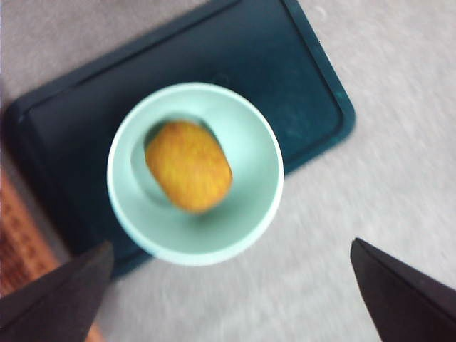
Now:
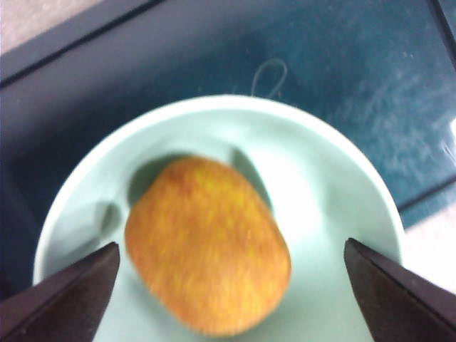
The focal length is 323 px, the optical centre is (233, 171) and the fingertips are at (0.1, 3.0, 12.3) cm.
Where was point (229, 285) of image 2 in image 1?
[200, 178]
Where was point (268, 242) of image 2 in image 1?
[219, 159]
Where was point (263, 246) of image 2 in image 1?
[216, 160]
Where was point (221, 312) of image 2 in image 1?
[196, 191]
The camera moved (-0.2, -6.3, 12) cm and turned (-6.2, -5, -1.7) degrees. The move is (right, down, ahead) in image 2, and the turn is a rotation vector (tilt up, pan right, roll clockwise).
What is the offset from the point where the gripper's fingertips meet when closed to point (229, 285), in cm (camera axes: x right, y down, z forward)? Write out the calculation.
Same point in image 1: (200, 178)
Lens distortion: small
With the camera's turn undone = (200, 178) rotated by (6.2, 5, 1.7) degrees = (229, 142)
Shift in y = 142 − 285 = -143 px
Pixels from centre = 142 − 171 = -29 px
Depth = (focal length × move down − pixels from centre × move ahead) / shift = (323 × (-6.3) − (-29) × 12) / (-143) = (-2034.9 − (-348)) / (-143) = -1686.9 / (-143) = 11.8 cm
Right of the camera = (x − centre x) × depth / focal length = (229 − 233) × 11.8 / 323 = -0.1 cm
Down from the camera = (y − centre y) × depth / focal length = (285 − 171) × 11.8 / 323 = 4.2 cm
From the fingertips = (right, down, depth) − fingertips = (-0.1, 4.2, 11.8) − (0.1, 3.0, 12.3) = (-0.2, 1.2, -0.5) cm
If I closed now, would that point be between the fingertips? yes
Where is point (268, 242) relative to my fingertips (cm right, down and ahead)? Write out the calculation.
Same point in image 1: (219, 159)
Lens distortion: small
With the camera's turn undone = (219, 159) rotated by (6.2, 5, 1.7) degrees = (248, 124)
Shift in y = 124 − 242 = -118 px
Pixels from centre = 124 − 171 = -47 px
Depth = (focal length × move down − pixels from centre × move ahead) / shift = (323 × (-6.3) − (-47) × 12) / (-118) = (-2034.9 − (-564)) / (-118) = -1470.9 / (-118) = 12.5 cm
Right of the camera = (x − centre x) × depth / focal length = (268 − 233) × 12.5 / 323 = 1.4 cm
Down from the camera = (y − centre y) × depth / focal length = (242 − 171) × 12.5 / 323 = 2.7 cm
From the fingertips = (right, down, depth) − fingertips = (1.4, 2.7, 12.5) − (0.1, 3.0, 12.3) = (1.3, -0.3, 0.2) cm
If I closed now, would that point be between the fingertips? yes
